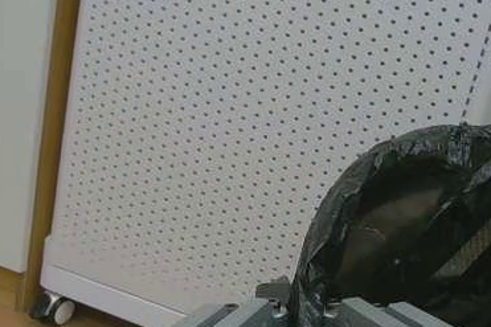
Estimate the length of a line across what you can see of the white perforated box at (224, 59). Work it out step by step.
Actual size ≈ 53.4 cm
Opposite edges: (77, 40), (485, 95)
Size in the image = √((485 − 77)² + (95 − 40)²) = 412 px
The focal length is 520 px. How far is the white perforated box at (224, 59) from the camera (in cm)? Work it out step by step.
Depth = focal length × actual size / size in the image = 520 × 53.4 / 412 = 67.4 cm
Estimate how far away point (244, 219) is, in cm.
69.4
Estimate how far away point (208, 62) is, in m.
0.67
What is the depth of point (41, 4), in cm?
71.0
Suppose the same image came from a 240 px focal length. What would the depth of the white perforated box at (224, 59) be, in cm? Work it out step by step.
Depth = focal length × actual size / size in the image = 240 × 53.4 / 412 = 31.1 cm
